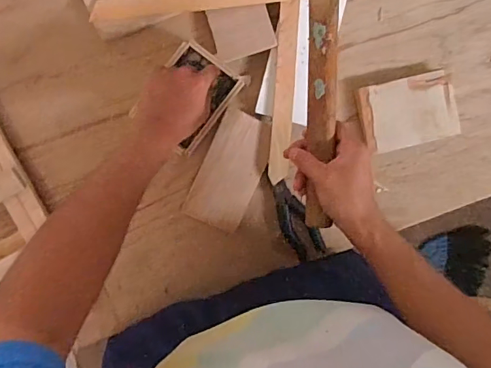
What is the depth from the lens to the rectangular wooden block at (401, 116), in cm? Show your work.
Edge pixels: (359, 123), (456, 102)
True span across the line of sight ≈ 14.2 cm
Span in the image = sqrt((456 - 359)^2 + (123 - 102)^2) = 99 px
Focal length ≈ 450 px
Distance = focal length * true span / span in the image = 450 * 14.2 / 99 = 64.5 cm
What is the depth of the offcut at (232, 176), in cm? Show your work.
Edge pixels: (254, 116), (206, 224)
True span across the line of sight ≈ 16.5 cm
Span in the image = sqrt((254 - 206)^2 + (224 - 116)^2) = 118 px
Distance = focal length * true span / span in the image = 450 * 16.5 / 118 = 62.9 cm
